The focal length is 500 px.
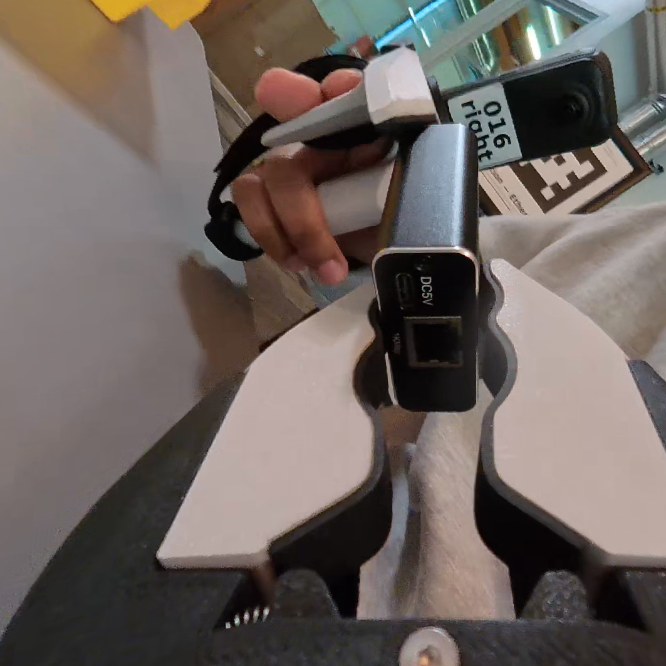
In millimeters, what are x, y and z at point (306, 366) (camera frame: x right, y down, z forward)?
(-4, 6, 98)

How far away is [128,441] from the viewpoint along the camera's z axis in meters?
0.153

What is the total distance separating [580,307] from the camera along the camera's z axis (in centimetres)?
31.2

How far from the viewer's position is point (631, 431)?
73 millimetres

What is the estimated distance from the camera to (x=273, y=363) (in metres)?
0.100

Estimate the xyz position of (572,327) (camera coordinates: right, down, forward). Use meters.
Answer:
(0.049, -0.001, 0.096)

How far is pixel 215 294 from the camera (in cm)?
24.7

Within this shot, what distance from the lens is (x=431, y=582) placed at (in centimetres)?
24.8

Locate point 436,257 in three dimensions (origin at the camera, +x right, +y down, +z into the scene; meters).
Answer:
(0.020, -0.015, 0.095)

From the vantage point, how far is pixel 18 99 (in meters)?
0.205

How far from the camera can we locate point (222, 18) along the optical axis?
3856mm

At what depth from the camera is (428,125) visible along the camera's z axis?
133 millimetres
